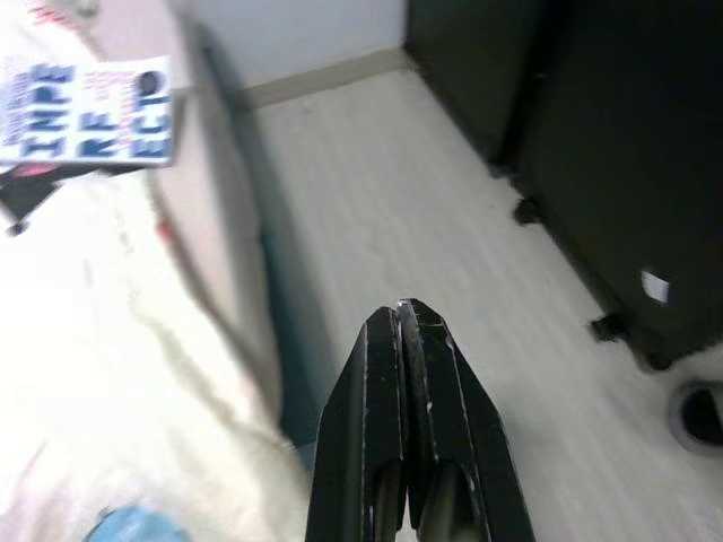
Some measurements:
1. Compute the depth of the point at (395, 361) in camera coordinates.
0.080 metres.
2. How far back from the lens is the point at (297, 265)?
0.950 metres.
3. Find the depth of the point at (243, 307).
0.490 metres.
4. Please tell me the depth of the point at (583, 504) as seen from the camera.
0.721 metres.
5. distance from camera to the point at (381, 157)?
1.093 metres.
6. Depth estimate for the point at (31, 388), please.
0.388 metres.
7. How far into the scene is the point at (185, 132), counting from the camera?
0.609 metres.
